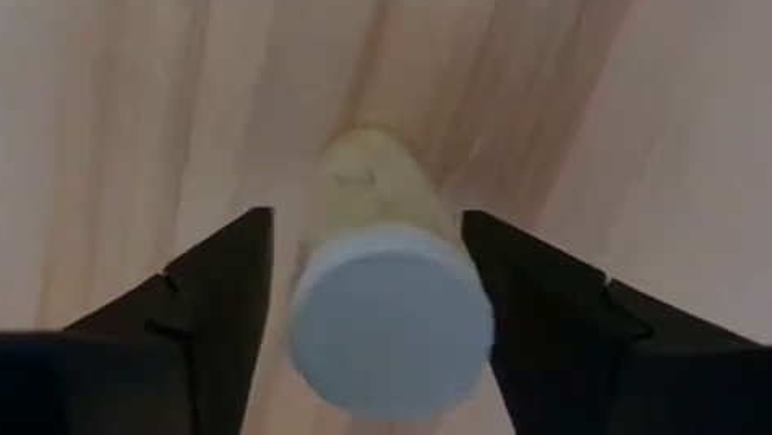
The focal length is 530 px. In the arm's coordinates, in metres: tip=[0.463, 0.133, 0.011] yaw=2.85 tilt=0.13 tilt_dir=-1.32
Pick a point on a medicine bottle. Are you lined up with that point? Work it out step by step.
Medicine bottle: at (381, 289)
Spot straight below the gripper: (378, 239)
Gap right in the picture ≈ 0.000 m
Gap up in the picture ≈ 0.016 m, ignoring height (the point only appears below the landing spot because of the viewpoint)
Picture right, in the arm's axes = (cos(yaw), sin(yaw)) = (cos(2.85), sin(2.85)) = (-0.958, 0.287)
Picture up, in the arm's axes = (-sin(yaw), cos(yaw)) = (-0.287, -0.958)
Move = gap right × picture right + gap up × picture up = 0.000 × (-0.958, 0.287) + 0.016 × (-0.287, -0.958) = (-0.005, -0.015) m
Goal = tip + move = (0.463, 0.133) + (-0.005, -0.015) = (0.458, 0.118) m
Length of the move = √((-0.005)² + (-0.015)²) = 0.016 m
Lined up (within 0.02 m)? 0.016 < 0.02, so yes
